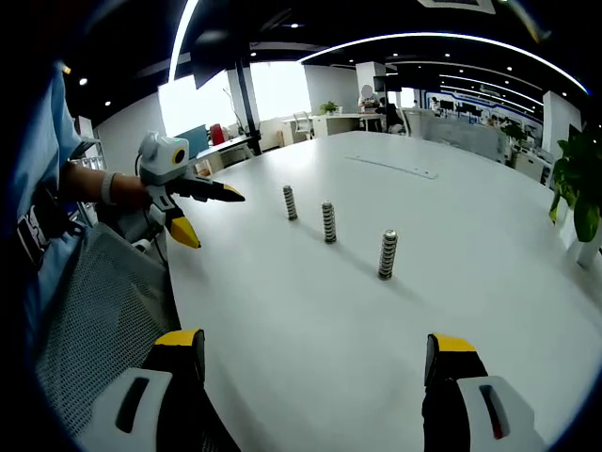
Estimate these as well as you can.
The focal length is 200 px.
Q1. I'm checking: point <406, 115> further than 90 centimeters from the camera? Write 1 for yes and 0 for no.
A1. 1

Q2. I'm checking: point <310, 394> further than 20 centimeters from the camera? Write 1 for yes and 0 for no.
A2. 0

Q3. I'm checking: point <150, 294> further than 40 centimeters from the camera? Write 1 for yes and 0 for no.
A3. 0

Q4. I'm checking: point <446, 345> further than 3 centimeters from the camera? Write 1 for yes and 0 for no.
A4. 1

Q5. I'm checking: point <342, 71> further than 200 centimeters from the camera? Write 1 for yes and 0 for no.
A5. 1

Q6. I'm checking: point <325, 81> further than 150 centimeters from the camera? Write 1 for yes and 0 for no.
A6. 1

